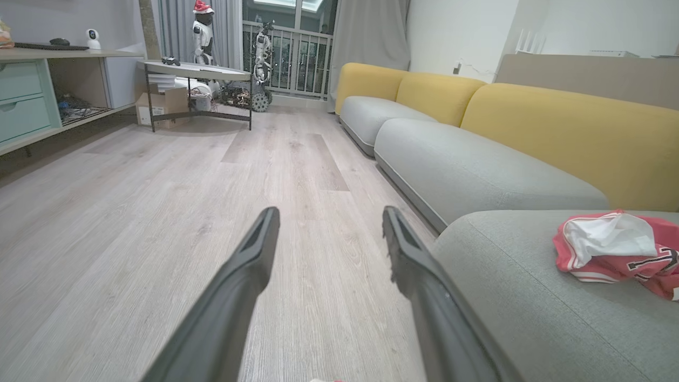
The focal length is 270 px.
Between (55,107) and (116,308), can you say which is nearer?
(116,308)

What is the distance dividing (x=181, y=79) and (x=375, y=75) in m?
1.84

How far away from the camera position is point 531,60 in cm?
166.7

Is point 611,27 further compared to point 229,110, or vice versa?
point 229,110

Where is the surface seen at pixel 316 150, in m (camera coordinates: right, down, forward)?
(-0.184, -0.317, 2.024)

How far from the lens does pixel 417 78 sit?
2528mm

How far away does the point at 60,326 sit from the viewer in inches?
22.68

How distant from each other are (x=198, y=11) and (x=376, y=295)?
337.0 centimetres

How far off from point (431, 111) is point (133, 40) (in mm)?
2725

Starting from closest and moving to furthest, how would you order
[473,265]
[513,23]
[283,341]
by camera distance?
[473,265] → [283,341] → [513,23]

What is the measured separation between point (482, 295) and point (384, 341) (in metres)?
0.29

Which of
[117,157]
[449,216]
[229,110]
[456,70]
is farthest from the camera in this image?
[229,110]

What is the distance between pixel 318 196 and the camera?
1.34 meters

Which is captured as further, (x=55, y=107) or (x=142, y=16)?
(x=142, y=16)

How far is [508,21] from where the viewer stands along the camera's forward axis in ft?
6.18

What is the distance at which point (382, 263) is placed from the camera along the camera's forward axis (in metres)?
0.95

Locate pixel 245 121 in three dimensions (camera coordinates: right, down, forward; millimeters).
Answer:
(-828, -619, 2292)

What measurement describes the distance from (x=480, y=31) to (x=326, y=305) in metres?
2.52

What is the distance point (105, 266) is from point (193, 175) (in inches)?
26.57

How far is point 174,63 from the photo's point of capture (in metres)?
2.00

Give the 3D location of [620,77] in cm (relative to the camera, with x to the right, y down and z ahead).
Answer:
(134.5, -54.2, 117.2)

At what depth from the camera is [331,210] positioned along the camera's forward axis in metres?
1.23

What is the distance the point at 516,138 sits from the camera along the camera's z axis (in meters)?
1.42
